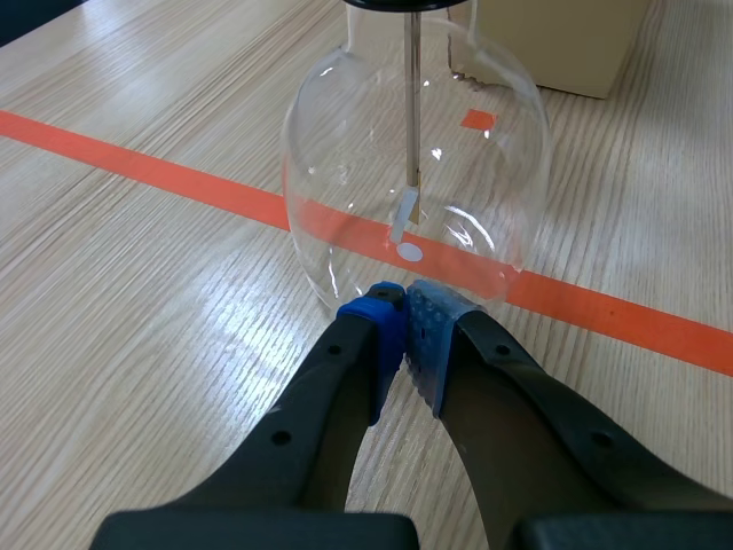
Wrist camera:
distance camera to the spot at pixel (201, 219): 229 mm
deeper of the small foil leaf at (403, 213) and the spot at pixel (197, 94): the spot at pixel (197, 94)
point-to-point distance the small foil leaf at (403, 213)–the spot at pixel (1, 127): 278 mm
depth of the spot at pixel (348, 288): 195 mm
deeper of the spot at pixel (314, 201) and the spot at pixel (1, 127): the spot at pixel (1, 127)
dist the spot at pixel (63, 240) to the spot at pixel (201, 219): 71 mm
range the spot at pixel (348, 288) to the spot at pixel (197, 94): 200 mm
